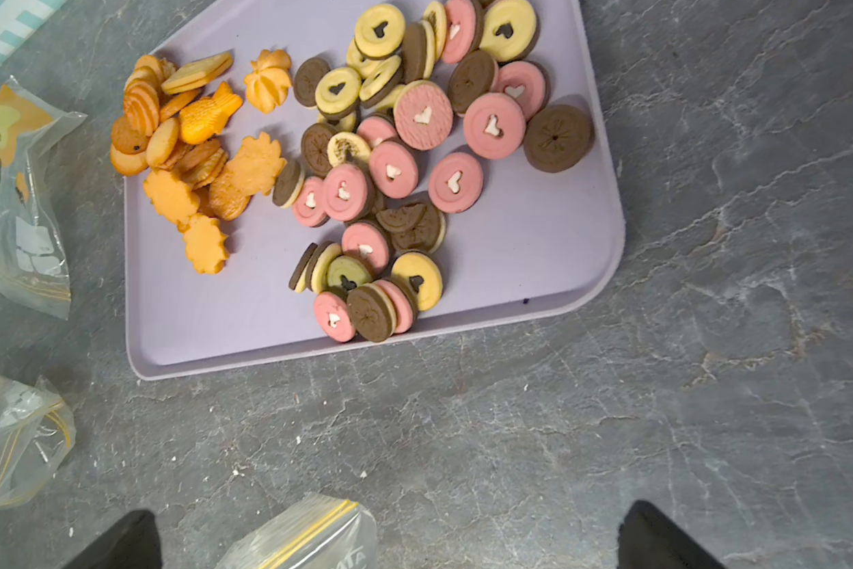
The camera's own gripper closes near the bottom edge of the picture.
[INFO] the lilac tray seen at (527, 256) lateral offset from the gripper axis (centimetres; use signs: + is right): +7.2
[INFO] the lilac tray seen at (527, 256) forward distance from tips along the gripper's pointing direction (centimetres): 15.3
